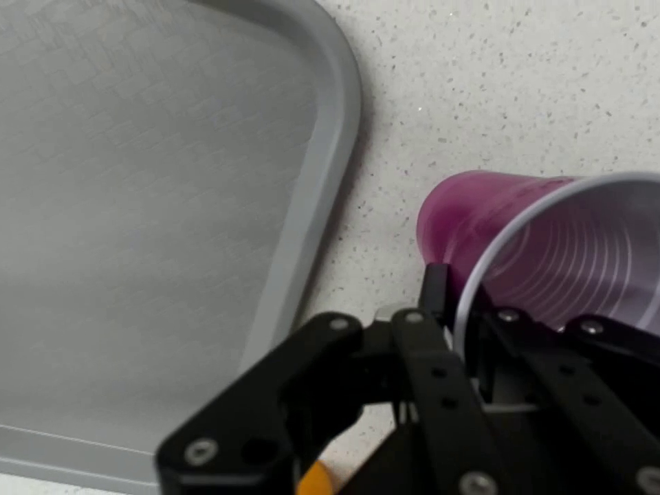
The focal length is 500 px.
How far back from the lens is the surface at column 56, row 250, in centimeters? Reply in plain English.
From the lens, the surface at column 56, row 250 is about 27.6 centimeters away.
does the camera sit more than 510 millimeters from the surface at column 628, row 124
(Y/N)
N.
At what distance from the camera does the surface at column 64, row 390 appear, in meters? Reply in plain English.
The z-distance from the camera to the surface at column 64, row 390 is 0.307 meters.
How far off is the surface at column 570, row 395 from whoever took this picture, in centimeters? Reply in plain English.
The surface at column 570, row 395 lies at roughly 8.8 centimeters from the camera.
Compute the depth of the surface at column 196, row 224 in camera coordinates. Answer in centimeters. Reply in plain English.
The surface at column 196, row 224 appears at a camera distance of 27.5 centimeters.
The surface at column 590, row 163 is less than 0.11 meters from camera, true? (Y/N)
N.
